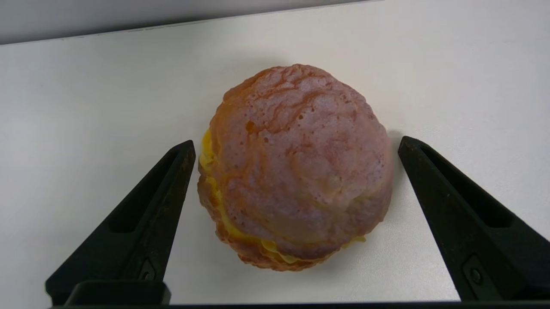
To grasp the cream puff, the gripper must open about 0.069 meters.
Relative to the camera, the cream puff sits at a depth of 0.079 meters.
